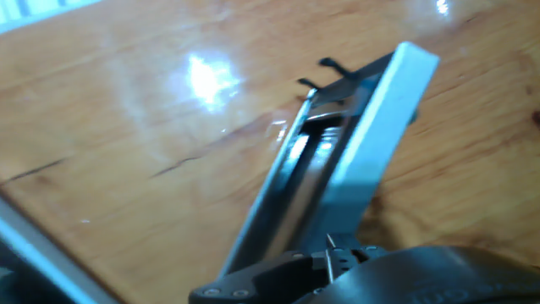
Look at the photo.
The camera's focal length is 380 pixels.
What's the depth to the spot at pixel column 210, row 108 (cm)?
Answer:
Looks like 49.0 cm.
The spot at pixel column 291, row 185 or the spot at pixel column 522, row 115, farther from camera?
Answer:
The farther one is the spot at pixel column 522, row 115.
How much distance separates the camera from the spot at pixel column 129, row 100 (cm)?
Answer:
The camera is 48.0 cm from the spot at pixel column 129, row 100.
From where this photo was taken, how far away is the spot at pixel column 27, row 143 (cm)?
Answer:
Estimated at 46.9 cm.
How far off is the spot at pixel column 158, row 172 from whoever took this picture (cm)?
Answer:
48.7 cm.
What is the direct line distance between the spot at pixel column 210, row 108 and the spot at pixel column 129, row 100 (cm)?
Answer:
It's about 9.9 cm.
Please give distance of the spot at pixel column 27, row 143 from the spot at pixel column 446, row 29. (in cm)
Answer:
approx 55.4 cm
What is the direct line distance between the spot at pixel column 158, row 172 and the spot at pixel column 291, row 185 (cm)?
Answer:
17.7 cm
